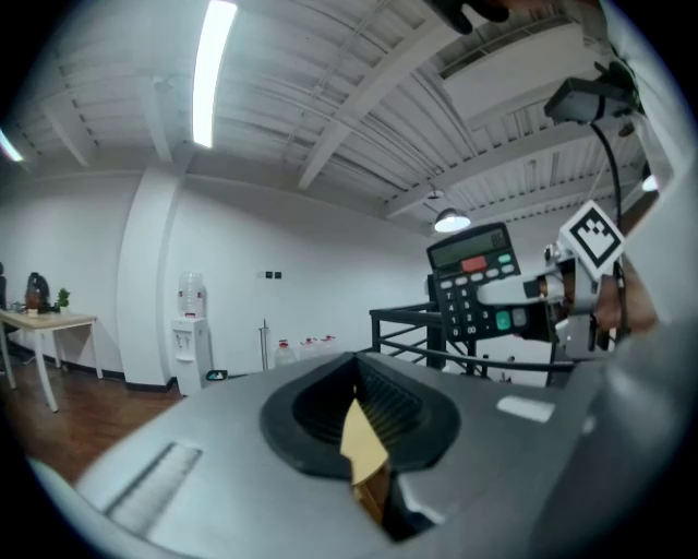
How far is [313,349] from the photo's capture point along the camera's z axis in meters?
1.899

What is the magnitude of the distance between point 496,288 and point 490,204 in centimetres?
406.3

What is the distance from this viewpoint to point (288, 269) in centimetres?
197.7

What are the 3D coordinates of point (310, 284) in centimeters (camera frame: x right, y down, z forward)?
(-48.0, 13.2, 211.2)

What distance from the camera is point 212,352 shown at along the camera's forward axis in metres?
1.375

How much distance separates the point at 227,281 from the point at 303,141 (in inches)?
71.37

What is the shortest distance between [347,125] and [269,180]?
126.9 centimetres

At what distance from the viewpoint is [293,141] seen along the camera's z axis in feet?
5.022

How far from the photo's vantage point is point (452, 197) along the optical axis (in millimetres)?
2602

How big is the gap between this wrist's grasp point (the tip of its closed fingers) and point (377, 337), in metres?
1.058

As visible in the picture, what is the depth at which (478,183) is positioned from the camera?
6.937ft

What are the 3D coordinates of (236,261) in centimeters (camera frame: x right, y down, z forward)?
(-124.7, -14.4, 164.1)

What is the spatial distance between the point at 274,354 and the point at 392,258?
2.448 m

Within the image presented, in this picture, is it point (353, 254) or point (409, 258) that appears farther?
point (409, 258)

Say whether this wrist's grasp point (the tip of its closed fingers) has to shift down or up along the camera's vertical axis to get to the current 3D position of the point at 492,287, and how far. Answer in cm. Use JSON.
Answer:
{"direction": "up", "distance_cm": 3.7}

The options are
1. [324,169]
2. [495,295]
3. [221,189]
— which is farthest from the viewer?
[324,169]

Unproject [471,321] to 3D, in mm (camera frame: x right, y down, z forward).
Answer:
(162, 61, 179)

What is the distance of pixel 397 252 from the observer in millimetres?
3076

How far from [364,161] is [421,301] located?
2932 millimetres

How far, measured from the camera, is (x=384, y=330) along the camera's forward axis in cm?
259.1

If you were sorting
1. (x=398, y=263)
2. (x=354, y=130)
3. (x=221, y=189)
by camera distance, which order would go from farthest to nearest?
(x=398, y=263), (x=221, y=189), (x=354, y=130)

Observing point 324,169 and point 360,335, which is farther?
point 360,335

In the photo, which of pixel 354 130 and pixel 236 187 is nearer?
pixel 354 130

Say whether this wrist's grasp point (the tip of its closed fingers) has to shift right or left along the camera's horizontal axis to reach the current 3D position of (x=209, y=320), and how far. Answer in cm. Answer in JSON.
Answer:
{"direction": "left", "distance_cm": 146.6}

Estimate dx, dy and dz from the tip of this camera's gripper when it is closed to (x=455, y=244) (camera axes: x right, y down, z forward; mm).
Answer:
(138, -94, 86)

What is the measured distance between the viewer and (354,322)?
240.6cm

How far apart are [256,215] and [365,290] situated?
6.171 feet
